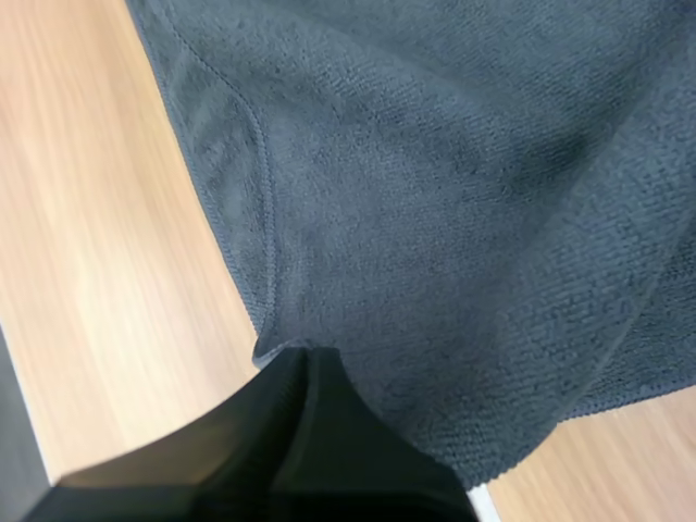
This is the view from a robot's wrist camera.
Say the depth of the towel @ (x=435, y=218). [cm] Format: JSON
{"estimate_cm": 17.8}

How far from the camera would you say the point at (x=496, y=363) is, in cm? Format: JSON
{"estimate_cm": 12.6}

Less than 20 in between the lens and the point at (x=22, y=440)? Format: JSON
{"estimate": true}

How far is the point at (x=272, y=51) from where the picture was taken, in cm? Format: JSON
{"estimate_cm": 18.9}

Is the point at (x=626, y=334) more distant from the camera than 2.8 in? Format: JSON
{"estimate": true}

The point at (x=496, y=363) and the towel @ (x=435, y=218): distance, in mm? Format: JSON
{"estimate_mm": 72}

